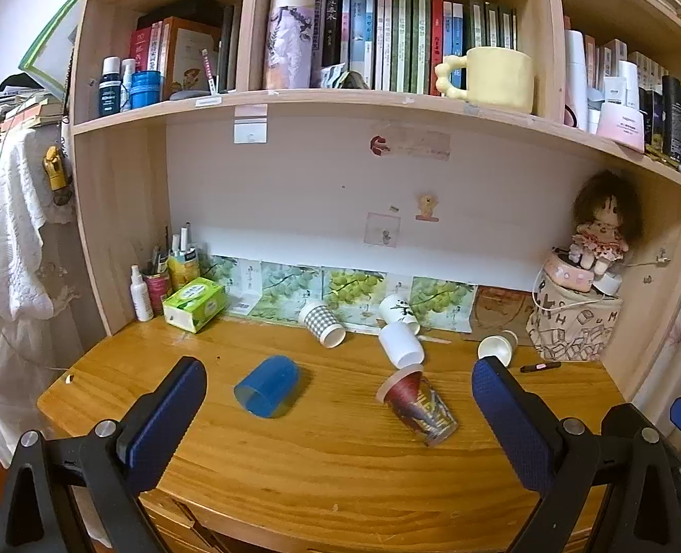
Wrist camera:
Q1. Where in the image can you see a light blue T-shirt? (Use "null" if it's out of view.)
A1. null

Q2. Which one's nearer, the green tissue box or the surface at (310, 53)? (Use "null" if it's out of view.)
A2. The surface at (310, 53) is closest.

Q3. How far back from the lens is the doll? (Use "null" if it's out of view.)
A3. Somewhere near 49.3 cm.

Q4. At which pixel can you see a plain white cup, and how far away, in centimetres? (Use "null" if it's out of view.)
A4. (401, 344), 56.5 cm

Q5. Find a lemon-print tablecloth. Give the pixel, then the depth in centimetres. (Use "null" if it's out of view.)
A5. null

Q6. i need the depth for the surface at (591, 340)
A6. 53.5 cm.

